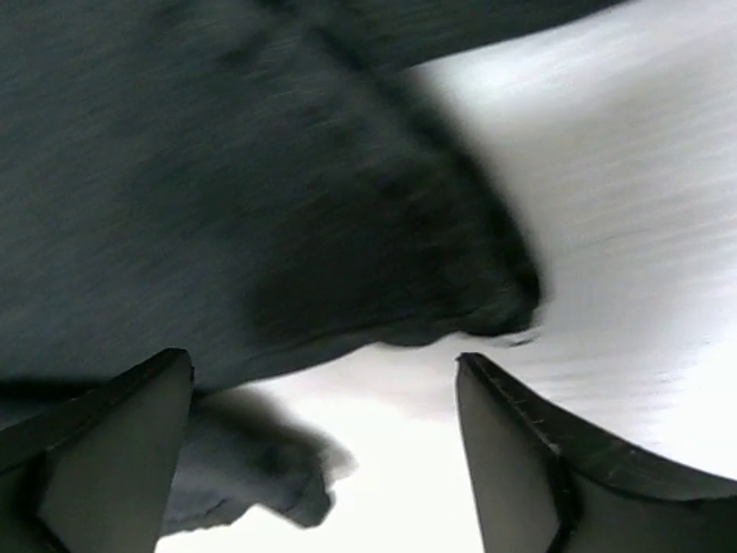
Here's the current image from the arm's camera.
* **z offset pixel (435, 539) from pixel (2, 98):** 9.0 centimeters
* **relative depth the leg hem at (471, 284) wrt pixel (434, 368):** -3.2 centimeters
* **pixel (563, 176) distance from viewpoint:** 12.9 centimeters
